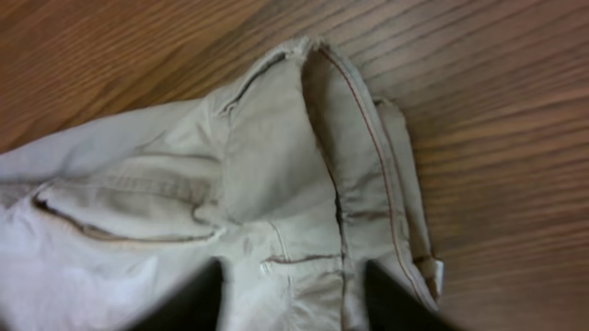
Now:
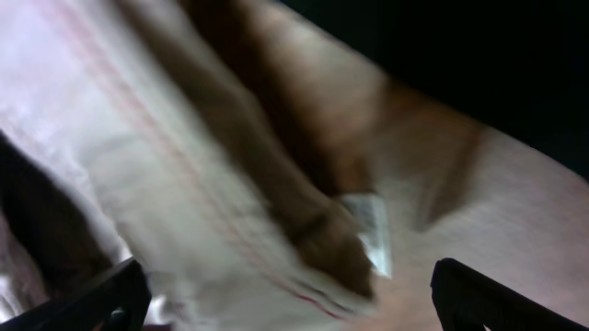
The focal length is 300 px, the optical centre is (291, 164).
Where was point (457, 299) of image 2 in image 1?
on the gripper
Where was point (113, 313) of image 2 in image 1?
on the gripper
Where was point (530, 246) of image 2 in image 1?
out of view
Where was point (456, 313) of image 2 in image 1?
on the gripper
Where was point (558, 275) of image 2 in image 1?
out of view
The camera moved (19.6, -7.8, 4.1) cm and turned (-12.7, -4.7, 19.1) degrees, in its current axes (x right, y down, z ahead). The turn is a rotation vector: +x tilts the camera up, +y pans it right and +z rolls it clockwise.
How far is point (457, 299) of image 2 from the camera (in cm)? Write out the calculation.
Same point in image 1: it moves with the camera, so can't triangulate
Depth: about 8.1 cm
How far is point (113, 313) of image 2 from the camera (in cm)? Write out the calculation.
Same point in image 1: it moves with the camera, so can't triangulate
Depth: about 7.7 cm
